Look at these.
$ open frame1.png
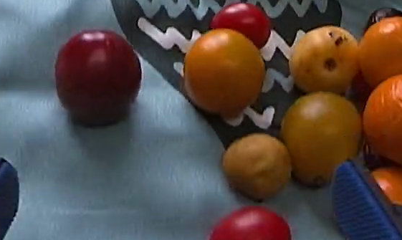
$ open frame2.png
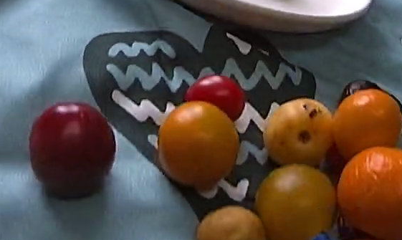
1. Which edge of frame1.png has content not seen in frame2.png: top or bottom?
bottom
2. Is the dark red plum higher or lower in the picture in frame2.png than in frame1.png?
lower
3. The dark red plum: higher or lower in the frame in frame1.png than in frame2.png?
higher
